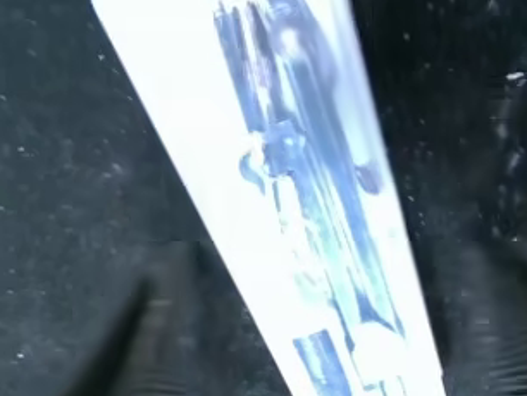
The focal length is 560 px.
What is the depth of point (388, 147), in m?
0.111
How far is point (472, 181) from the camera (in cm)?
11.8
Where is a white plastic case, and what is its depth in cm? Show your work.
Location: (279, 190)
Endpoints: (206, 231), (380, 144)
Apparent size = √((380 - 206)² + (231 - 144)²) = 195 px
True size ≈ 3.6 cm
Depth = focal length × true size / apparent size = 560 × 3.6 / 195 = 10.3 cm
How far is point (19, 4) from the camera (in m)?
0.089
